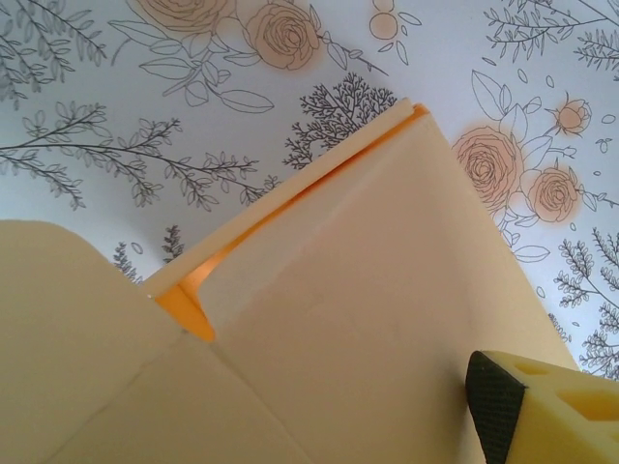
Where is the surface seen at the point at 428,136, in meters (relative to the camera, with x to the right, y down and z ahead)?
(0.034, -0.028, 0.110)

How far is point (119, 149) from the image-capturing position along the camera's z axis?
138 mm

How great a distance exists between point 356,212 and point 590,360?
7.41 inches

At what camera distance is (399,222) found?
9.6 cm

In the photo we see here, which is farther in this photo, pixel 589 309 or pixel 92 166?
pixel 589 309

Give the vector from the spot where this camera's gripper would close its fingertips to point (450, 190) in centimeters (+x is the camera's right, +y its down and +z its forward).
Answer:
(3.7, -4.6, 1.4)

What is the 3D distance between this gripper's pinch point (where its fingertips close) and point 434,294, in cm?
3.5

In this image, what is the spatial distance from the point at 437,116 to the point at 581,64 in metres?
0.083

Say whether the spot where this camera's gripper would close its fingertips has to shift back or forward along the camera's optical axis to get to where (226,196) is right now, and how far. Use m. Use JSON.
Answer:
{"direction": "forward", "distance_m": 0.055}

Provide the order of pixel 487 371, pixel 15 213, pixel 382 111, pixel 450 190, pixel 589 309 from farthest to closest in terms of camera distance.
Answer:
pixel 589 309 > pixel 382 111 > pixel 15 213 > pixel 450 190 > pixel 487 371

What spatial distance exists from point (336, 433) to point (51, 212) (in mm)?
124

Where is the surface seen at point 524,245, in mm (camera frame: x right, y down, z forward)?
(103, 6, 182)

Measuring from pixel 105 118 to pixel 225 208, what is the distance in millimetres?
54

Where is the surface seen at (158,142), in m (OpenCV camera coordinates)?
(-0.058, -0.034, 0.141)

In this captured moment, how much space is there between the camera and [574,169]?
185mm

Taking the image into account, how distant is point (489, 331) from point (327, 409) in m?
0.056

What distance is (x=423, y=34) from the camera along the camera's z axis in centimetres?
16.1

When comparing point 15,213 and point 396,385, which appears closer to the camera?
point 396,385

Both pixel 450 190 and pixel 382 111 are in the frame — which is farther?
pixel 382 111

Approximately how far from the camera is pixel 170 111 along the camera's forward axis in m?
0.141

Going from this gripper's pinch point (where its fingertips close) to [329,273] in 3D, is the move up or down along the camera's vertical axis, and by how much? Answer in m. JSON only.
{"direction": "up", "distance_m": 0.025}

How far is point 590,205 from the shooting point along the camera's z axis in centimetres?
18.9

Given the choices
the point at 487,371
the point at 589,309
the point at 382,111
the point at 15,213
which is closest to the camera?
the point at 487,371

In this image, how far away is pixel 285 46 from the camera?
0.149 metres

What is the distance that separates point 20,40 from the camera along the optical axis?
128 mm

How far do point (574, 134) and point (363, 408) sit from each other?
0.583 feet

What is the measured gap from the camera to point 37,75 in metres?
0.130
